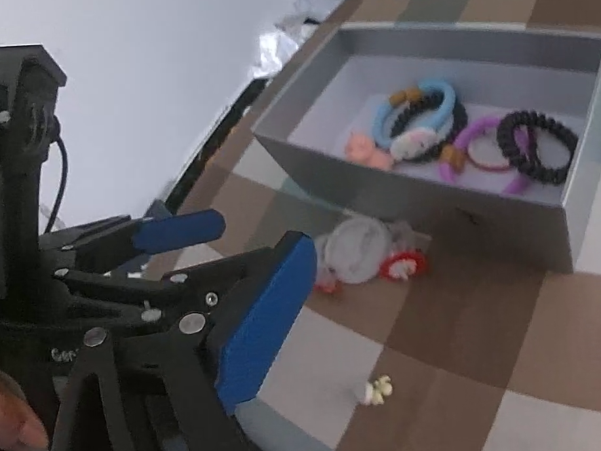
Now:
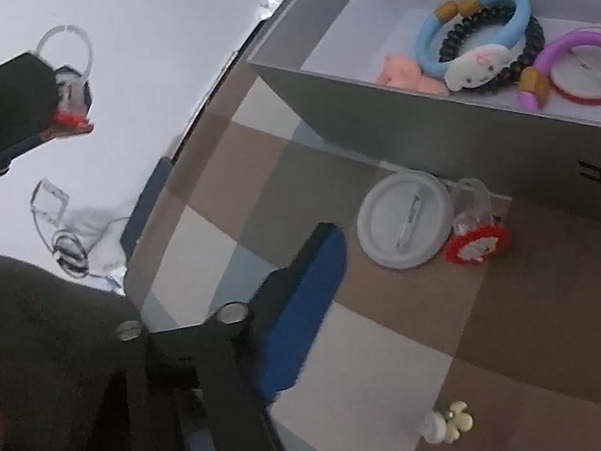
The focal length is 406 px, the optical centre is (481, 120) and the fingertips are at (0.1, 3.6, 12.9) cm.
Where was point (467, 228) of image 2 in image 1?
[396, 256]
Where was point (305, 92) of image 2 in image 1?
[291, 157]
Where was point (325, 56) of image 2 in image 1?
[306, 130]
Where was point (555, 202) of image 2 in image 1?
[458, 240]
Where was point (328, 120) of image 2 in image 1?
[306, 177]
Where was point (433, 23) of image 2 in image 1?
[387, 107]
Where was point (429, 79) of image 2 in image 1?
[380, 151]
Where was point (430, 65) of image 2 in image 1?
[382, 140]
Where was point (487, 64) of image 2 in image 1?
[419, 142]
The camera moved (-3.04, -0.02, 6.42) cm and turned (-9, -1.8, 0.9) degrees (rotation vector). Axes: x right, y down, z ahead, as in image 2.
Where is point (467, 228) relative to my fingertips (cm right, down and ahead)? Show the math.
Same point in image 1: (396, 256)
Lens distortion: too large to triangulate
Depth ~ 13.2 cm
Right of the camera = (x - centre x) * depth / focal length = (467 - 481) * 13.2 / 406 = -0.5 cm
Down from the camera = (y - centre y) * depth / focal length = (228 - 120) * 13.2 / 406 = 3.5 cm
Offset = (right, down, depth) - fingertips = (-0.5, 3.5, 13.2) - (0.1, 3.6, 12.9) = (-0.6, -0.1, 0.3) cm
Between the fingers? yes
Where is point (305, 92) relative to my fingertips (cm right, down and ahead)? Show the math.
Same point in image 1: (291, 157)
Lens distortion: too large to triangulate
Depth ~ 14.4 cm
Right of the camera ~ -6.7 cm
Down from the camera ~ -1.1 cm
Offset = (right, down, depth) - fingertips = (-6.7, -1.1, 14.4) - (0.1, 3.6, 12.9) = (-6.8, -4.7, 1.5) cm
Between the fingers? no
